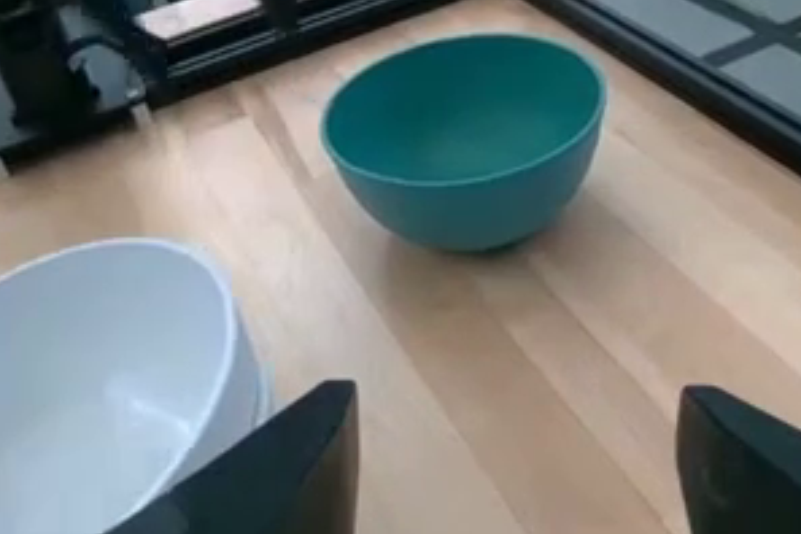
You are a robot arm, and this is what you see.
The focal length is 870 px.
depth at the bright turquoise smooth bowl ... 0.529 metres
the bright turquoise smooth bowl width estimate ... 0.143 metres
